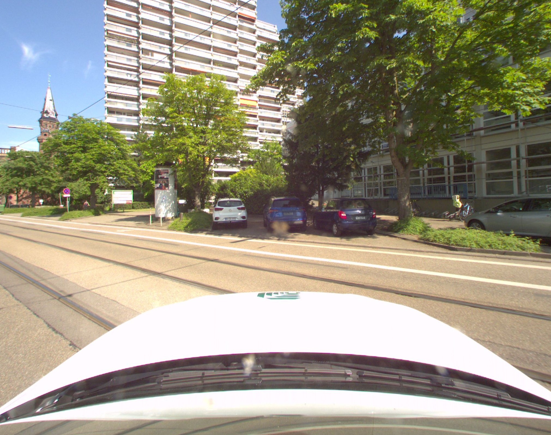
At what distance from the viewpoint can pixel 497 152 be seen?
659 inches

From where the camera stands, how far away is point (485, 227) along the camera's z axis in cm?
928

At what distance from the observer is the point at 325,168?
15.3 m

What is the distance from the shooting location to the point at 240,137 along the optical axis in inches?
646

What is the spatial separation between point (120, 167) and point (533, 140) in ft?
122

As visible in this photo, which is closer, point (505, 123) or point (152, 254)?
point (152, 254)

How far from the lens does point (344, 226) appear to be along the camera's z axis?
9879mm

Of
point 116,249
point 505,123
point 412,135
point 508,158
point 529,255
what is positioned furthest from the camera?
point 508,158

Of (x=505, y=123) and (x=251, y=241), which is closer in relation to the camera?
(x=251, y=241)

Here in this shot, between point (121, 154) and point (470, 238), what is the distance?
114 ft

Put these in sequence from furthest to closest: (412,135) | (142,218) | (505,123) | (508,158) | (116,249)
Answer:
1. (142,218)
2. (508,158)
3. (505,123)
4. (412,135)
5. (116,249)

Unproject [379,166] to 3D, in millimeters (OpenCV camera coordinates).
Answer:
(9012, -4407, 22639)

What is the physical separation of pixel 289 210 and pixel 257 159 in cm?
4521

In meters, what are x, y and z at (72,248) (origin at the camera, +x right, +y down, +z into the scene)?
(-6.62, 0.98, 8.72)

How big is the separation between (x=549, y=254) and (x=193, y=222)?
1338 centimetres

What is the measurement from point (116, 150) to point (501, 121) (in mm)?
33387

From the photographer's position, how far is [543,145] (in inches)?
600

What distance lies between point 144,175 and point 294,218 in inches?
1333

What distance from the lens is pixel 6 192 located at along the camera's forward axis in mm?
58980

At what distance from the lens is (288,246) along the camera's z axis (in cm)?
866

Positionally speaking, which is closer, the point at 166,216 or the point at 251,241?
the point at 251,241

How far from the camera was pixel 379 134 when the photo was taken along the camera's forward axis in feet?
48.2

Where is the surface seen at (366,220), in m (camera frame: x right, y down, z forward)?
(3.44, 0.09, 10.03)
